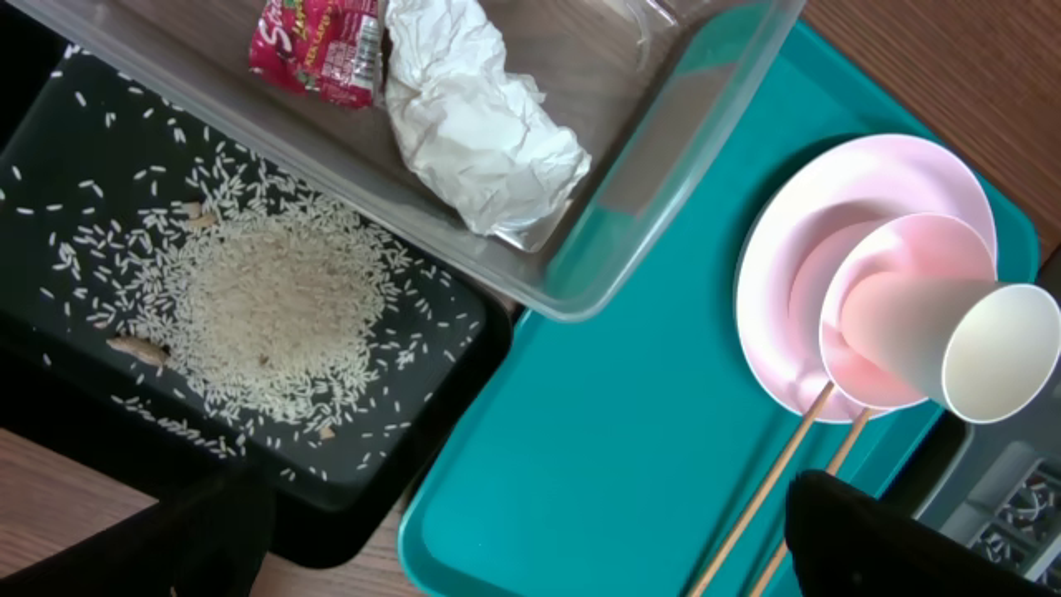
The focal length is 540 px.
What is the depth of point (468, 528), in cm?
35.2
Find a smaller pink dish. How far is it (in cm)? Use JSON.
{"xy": [927, 247], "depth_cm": 33.2}
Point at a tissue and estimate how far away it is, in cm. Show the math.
Pixel: (473, 115)
Opposite edges: (407, 167), (529, 76)
Span in pixels = √((529 - 407)² + (167 - 76)²) = 152 px
Real span ≈ 7.3 cm
Depth = focal length × real span / span in pixels = 540 × 7.3 / 152 = 25.9 cm
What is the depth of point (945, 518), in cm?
35.8
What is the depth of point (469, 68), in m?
0.243
